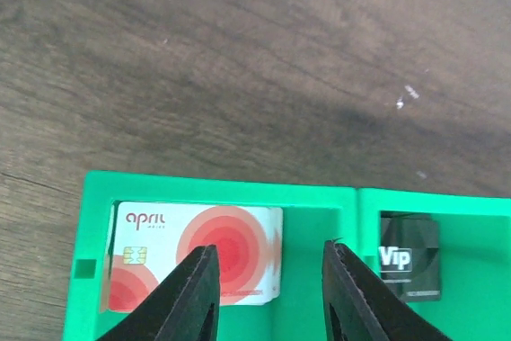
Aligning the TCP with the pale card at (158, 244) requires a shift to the left.
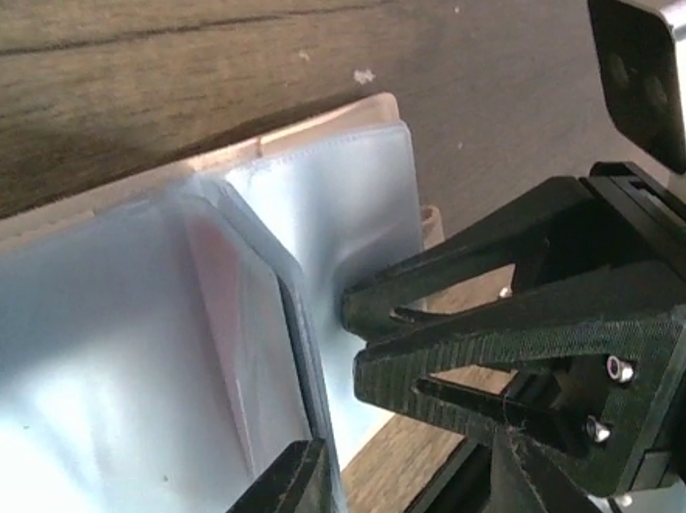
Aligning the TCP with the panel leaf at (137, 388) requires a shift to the left.
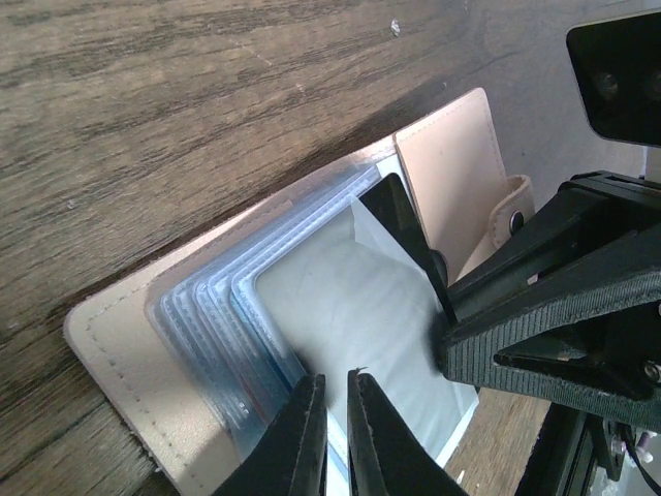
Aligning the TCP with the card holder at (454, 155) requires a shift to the right.
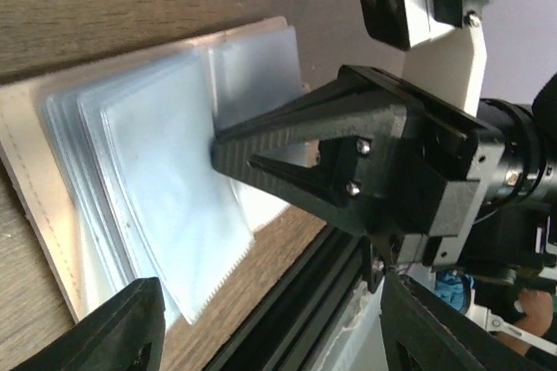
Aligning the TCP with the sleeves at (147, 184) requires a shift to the left.
